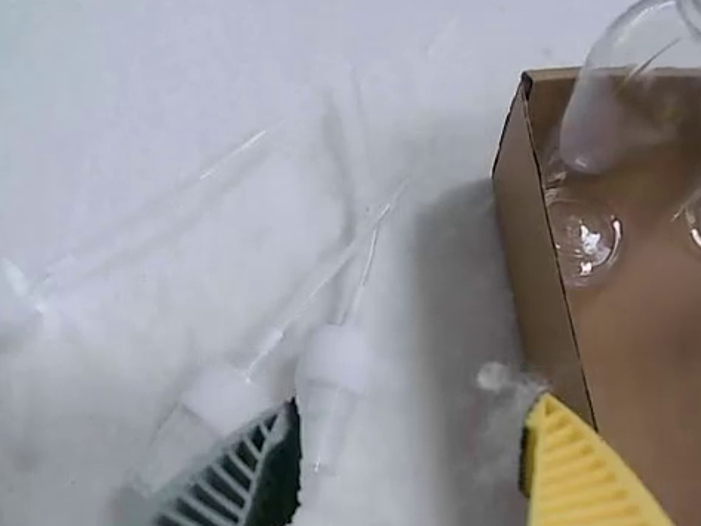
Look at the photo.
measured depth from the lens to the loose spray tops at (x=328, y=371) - 0.20 meters
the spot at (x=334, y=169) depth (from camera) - 0.24 meters
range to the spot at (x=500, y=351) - 0.21 meters
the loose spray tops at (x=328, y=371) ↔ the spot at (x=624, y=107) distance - 0.11 meters
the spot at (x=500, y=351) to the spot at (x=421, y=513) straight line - 0.06 meters
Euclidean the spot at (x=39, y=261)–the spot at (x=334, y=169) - 0.11 meters
